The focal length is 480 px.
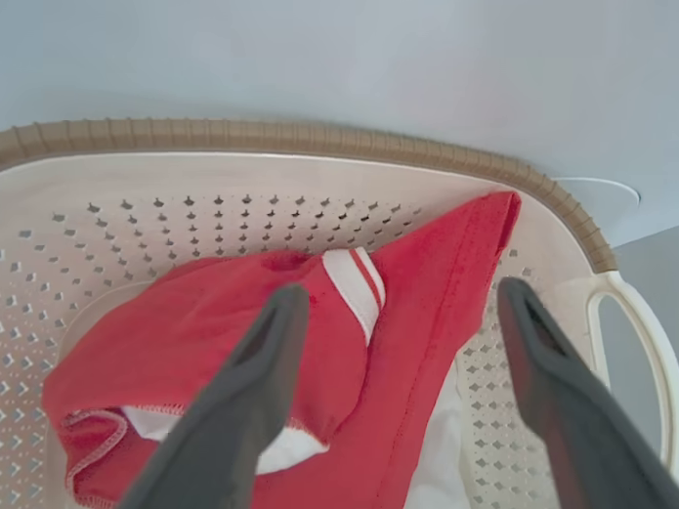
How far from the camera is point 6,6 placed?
0.13 meters

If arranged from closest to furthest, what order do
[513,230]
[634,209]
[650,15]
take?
1. [650,15]
2. [513,230]
3. [634,209]

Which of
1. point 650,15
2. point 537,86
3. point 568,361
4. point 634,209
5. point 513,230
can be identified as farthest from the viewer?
point 634,209

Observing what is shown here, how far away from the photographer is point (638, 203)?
27.4 cm

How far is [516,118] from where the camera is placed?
0.603 ft

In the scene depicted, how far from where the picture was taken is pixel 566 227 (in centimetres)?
21.0

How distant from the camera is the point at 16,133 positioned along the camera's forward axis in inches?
7.00

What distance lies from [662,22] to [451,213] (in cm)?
11.7

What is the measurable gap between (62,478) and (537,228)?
264mm

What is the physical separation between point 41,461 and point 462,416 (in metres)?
0.22

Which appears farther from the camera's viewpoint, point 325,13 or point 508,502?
point 508,502

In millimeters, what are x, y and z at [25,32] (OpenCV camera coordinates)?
(-91, -65, 145)

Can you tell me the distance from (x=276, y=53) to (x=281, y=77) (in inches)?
0.53

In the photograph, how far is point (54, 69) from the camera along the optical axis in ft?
0.54

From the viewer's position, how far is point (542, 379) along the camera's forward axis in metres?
0.07

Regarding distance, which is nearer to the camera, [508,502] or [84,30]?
[84,30]

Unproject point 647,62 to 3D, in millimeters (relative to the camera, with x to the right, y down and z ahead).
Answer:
(104, -65, 142)

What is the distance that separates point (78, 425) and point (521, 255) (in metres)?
0.22

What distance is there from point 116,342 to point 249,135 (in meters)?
0.12

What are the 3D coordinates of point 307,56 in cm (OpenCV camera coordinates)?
(-1.1, -6.4, 15.2)

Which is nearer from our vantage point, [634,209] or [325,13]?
[325,13]

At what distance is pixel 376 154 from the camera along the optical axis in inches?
8.00

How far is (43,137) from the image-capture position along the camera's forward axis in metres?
0.18
